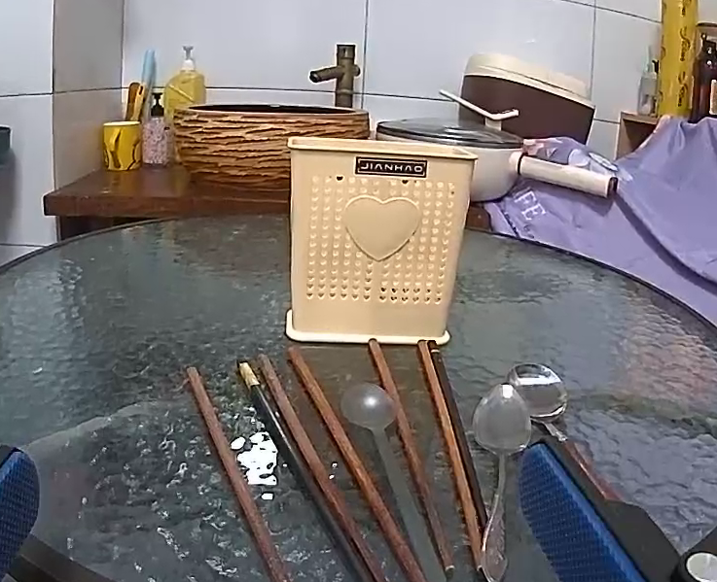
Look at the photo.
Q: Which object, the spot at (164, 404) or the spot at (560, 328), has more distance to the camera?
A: the spot at (560, 328)
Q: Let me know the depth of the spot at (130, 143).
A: 1.216 m
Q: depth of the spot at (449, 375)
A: 0.441 m
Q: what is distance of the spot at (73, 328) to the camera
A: 0.455 m
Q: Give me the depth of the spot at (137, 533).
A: 0.253 m
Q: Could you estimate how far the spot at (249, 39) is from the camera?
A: 1.314 m
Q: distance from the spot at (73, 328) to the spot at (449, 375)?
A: 0.306 m
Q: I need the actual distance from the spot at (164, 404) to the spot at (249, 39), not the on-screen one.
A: 1.169 m
